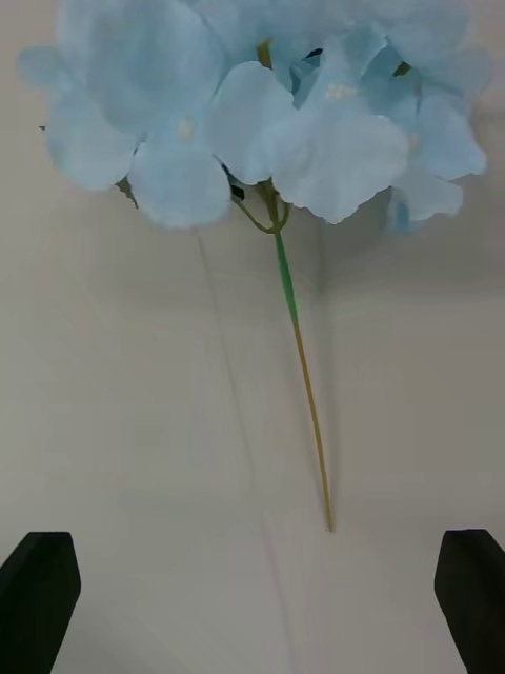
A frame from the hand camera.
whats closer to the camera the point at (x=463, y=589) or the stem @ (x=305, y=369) point at (x=463, y=589)
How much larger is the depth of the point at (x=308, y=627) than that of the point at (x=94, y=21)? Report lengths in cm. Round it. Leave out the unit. 16
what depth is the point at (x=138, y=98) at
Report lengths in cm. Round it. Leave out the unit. 12
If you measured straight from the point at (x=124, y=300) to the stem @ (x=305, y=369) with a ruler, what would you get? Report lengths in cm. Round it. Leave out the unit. 12
